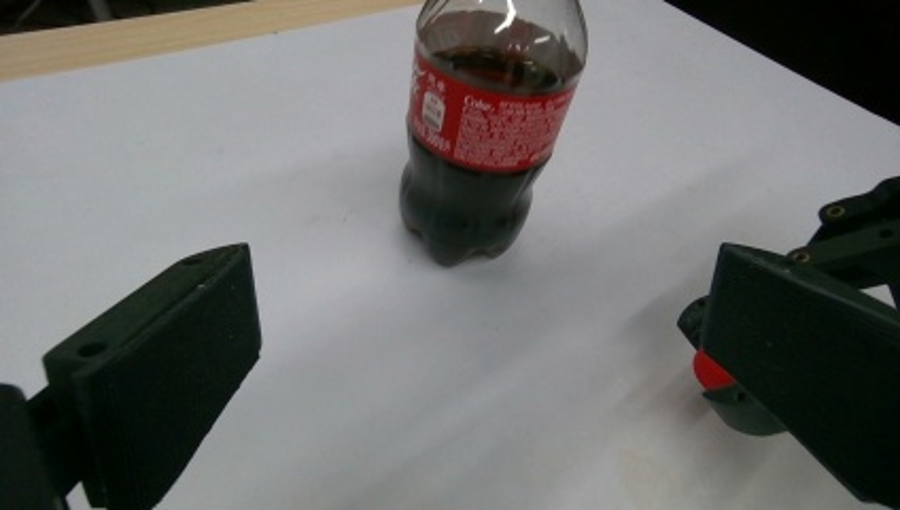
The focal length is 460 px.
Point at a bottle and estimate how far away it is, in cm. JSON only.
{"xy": [502, 47], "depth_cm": 14.8}
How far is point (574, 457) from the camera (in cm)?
17.6
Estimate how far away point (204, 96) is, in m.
0.276
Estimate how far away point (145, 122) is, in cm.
25.5
